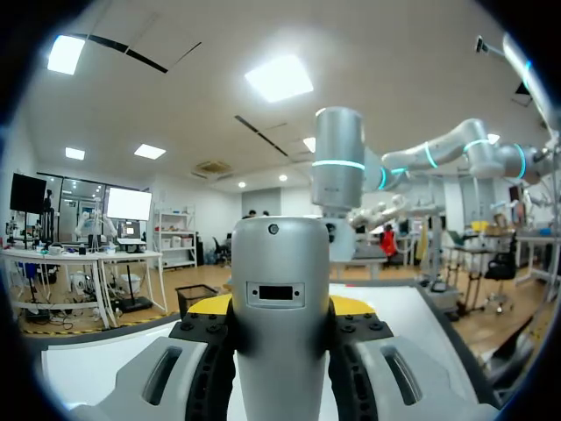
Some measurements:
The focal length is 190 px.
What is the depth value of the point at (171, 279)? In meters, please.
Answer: About 3.147 meters.
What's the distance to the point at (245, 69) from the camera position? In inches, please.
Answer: About 58.7 inches.
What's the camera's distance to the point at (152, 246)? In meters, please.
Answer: About 3.883 meters.
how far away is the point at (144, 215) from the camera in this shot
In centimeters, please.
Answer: About 185.1 centimeters.
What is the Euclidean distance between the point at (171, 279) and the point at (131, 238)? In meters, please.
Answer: About 1.806 meters.
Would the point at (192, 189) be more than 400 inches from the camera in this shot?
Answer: No.
